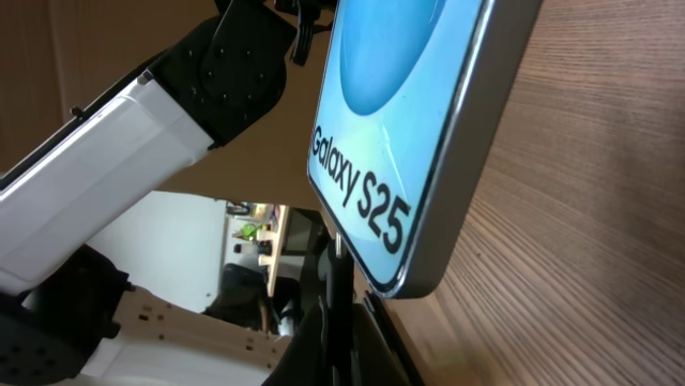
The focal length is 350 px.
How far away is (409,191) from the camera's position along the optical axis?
0.05m

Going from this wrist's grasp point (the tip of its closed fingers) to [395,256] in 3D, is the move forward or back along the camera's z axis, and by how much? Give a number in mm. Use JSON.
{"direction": "back", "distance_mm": 42}

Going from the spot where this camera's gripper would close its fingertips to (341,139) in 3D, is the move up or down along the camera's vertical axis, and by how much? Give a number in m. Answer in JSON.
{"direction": "up", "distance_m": 0.047}

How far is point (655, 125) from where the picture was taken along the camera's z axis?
0.21m

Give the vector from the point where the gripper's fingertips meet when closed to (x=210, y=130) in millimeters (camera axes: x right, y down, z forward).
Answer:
(-77, -72, 112)

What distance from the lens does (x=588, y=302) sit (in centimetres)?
24.0

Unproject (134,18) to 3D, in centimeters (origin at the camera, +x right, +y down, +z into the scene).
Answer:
(-42.5, -36.0, 71.4)

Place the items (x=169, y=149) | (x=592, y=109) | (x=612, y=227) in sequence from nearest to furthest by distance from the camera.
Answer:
(x=169, y=149) → (x=612, y=227) → (x=592, y=109)

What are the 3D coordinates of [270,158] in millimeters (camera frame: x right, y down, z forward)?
(-167, -82, 843)

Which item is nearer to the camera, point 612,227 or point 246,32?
point 246,32

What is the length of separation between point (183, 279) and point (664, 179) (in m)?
2.86

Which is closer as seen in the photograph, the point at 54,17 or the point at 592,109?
the point at 592,109

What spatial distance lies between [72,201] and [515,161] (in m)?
0.34

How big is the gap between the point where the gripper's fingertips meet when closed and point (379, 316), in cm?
45.3

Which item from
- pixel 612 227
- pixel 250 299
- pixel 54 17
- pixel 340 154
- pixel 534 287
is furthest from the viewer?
pixel 250 299

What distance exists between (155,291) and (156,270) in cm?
18.0

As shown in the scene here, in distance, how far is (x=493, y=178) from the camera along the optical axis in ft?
1.11

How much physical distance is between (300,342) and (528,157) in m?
0.29

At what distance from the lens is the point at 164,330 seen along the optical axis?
30.1cm

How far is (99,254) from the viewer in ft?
1.00

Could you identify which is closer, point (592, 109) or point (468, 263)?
point (592, 109)

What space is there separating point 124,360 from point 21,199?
15.6 centimetres

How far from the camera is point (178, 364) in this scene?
0.30 meters

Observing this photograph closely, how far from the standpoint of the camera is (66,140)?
201 millimetres

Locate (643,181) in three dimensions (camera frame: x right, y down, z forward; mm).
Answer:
(191, -7, 215)

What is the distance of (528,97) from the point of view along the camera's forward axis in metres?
0.31
